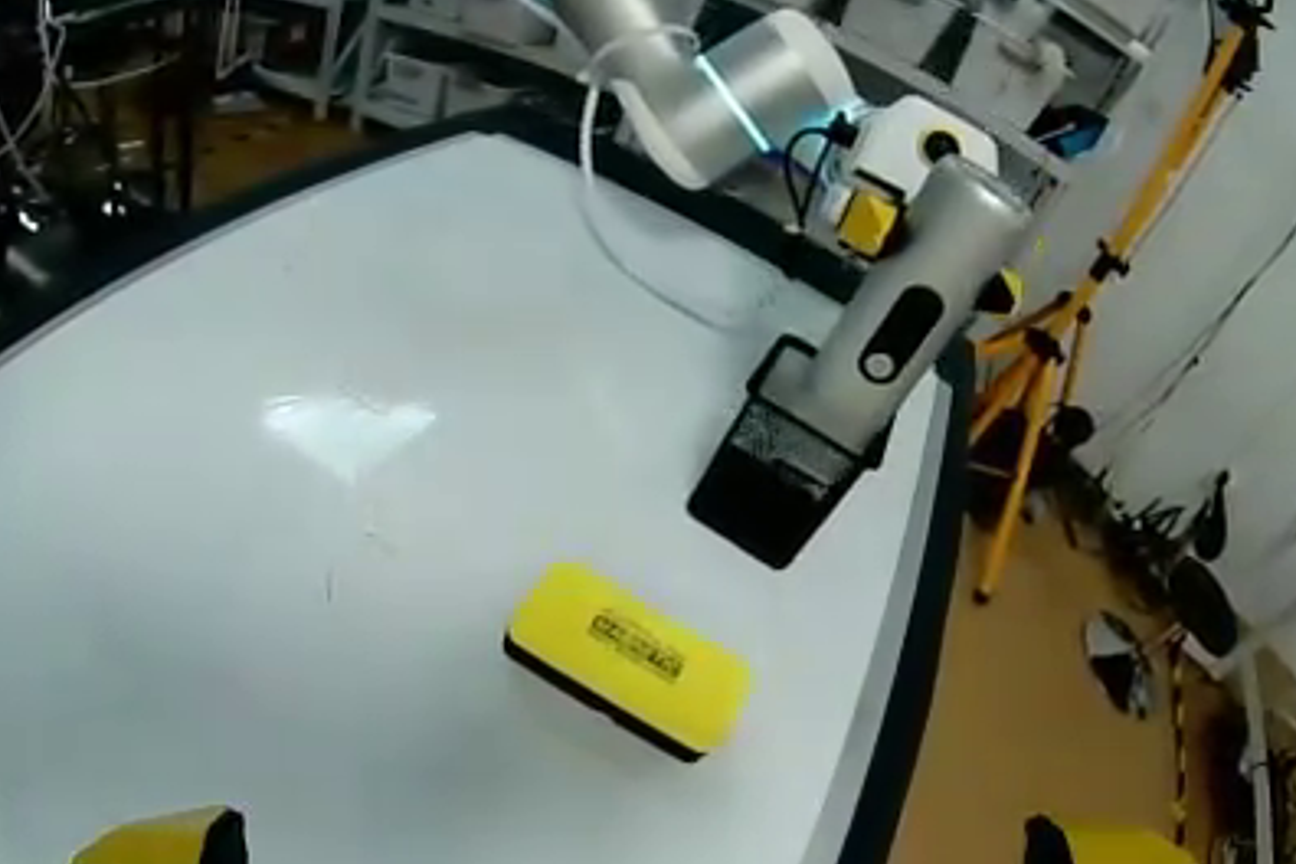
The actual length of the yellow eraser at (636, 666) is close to 10.9 centimetres.
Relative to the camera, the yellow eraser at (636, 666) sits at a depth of 30.1 centimetres.
